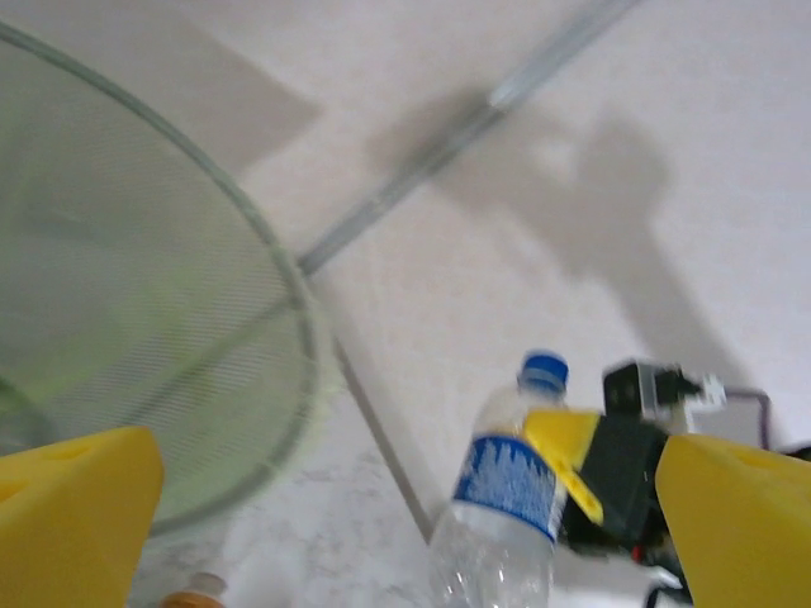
Prompt: Find the depth of the cap seen at (545, 370). Report lengths in millimeters.
Response: 319

Prompt: How much is the width of the cap seen at (545, 370), in millimeters?
Response: 29

Prompt: How far does the bottle seen at (494, 537) lie from the point of view of this shot, in millimeters?
Response: 249

